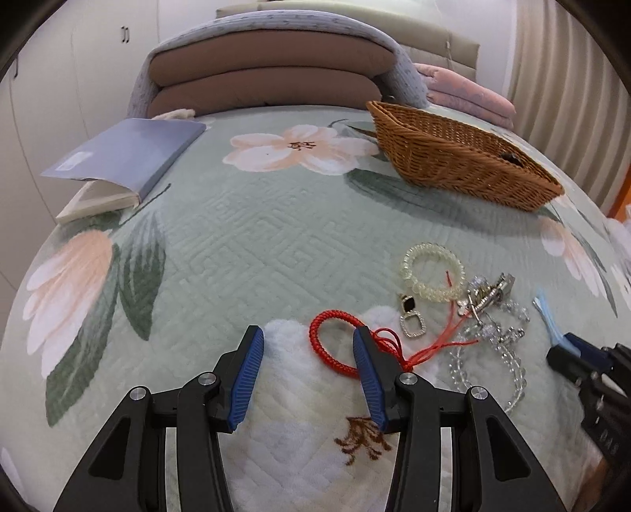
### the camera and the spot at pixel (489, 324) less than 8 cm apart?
no

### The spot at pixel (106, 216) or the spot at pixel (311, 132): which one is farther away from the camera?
the spot at pixel (311, 132)

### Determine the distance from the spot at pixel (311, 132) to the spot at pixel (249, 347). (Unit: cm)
around 35.7 cm

